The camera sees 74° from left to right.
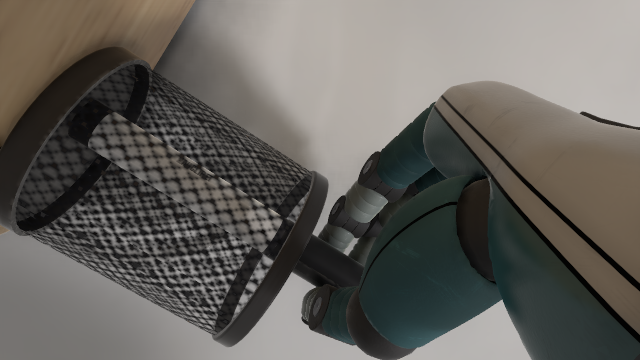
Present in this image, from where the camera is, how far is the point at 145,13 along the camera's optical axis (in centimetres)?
16.8

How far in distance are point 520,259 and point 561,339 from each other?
13 mm

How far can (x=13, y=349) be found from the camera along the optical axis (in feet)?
0.772

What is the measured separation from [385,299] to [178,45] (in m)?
0.178

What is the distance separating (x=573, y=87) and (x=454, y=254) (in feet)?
0.691

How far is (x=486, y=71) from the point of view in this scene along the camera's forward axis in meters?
0.238

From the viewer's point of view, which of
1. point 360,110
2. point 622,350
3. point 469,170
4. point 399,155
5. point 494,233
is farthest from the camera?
point 360,110

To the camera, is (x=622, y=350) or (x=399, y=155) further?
(x=399, y=155)

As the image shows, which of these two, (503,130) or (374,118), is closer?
(503,130)

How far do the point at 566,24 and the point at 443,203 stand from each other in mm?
209

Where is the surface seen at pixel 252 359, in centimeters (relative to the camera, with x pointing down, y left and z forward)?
(10.7, 4.0, 25.0)

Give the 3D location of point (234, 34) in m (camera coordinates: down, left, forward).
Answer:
(-0.076, 0.045, 0.222)

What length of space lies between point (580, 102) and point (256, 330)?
0.761 feet

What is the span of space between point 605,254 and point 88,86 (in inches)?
5.68

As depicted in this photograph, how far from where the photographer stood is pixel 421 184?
175 mm

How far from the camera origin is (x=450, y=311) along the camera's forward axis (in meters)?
0.093

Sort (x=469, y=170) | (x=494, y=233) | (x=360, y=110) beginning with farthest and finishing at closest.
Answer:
(x=360, y=110)
(x=469, y=170)
(x=494, y=233)

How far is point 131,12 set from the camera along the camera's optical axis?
0.156 metres

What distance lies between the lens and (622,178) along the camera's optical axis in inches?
2.38

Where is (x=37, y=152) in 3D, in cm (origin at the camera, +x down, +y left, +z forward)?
(-0.8, 8.7, 13.0)

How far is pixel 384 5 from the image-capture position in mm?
227

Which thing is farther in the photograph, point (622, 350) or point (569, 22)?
point (569, 22)

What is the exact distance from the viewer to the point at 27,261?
22.9 centimetres
